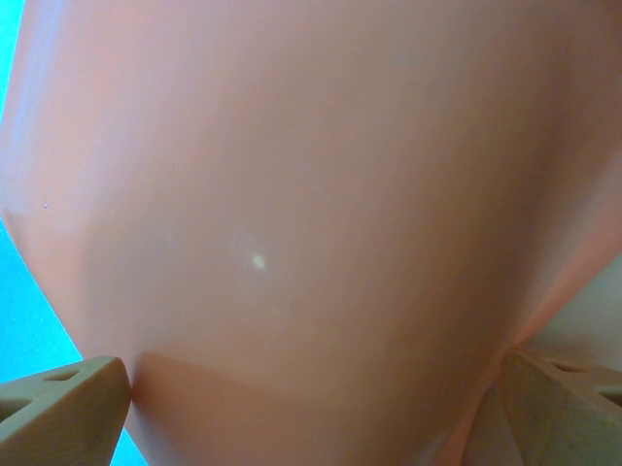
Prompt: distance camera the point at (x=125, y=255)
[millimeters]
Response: About 112 millimeters from the camera.

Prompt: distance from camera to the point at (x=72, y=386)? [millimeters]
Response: Maybe 75 millimeters.

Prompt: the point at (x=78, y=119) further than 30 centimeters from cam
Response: Nope

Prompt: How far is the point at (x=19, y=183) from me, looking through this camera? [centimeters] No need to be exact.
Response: It's about 15 centimeters away.

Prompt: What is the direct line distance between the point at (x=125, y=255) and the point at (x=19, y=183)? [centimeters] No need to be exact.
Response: Approximately 7 centimeters.

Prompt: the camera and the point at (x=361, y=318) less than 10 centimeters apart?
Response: Yep

